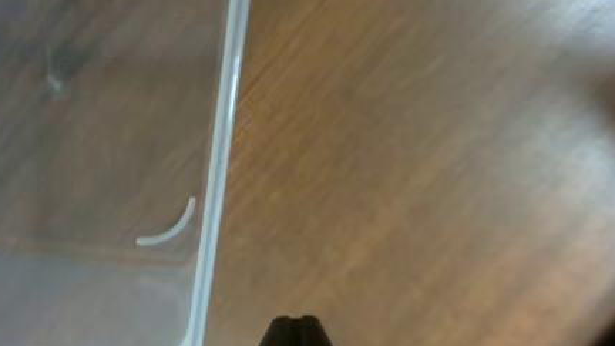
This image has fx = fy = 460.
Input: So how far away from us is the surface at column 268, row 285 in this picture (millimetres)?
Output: Roughly 252mm
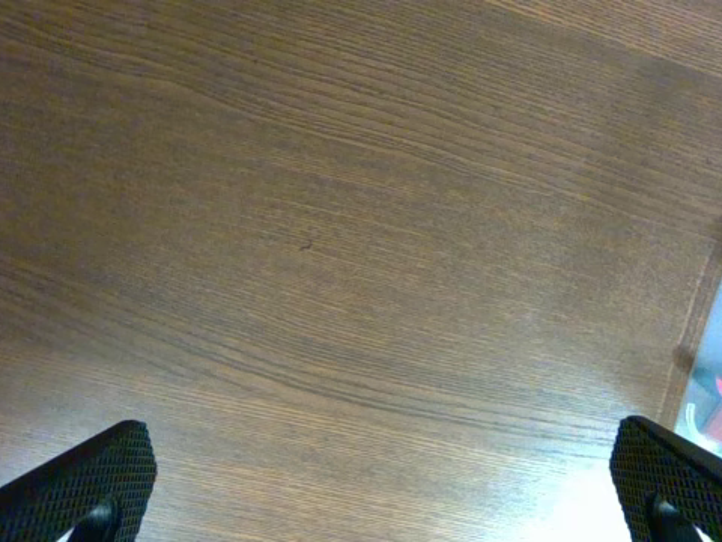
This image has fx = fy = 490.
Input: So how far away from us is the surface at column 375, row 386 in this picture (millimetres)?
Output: Roughly 324mm
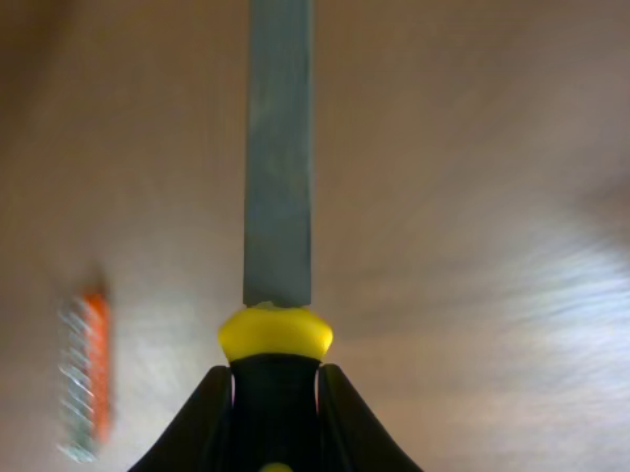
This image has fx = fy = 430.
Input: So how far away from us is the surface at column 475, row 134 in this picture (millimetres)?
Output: Roughly 202mm
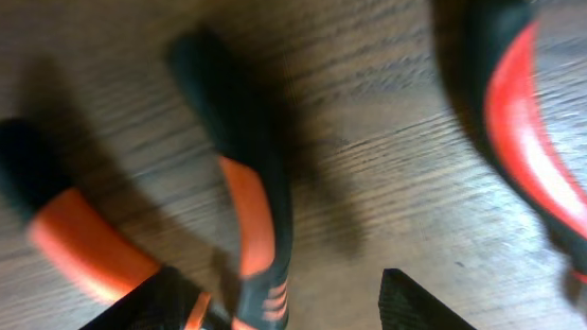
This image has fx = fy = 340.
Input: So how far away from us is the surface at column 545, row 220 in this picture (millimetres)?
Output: Roughly 95mm
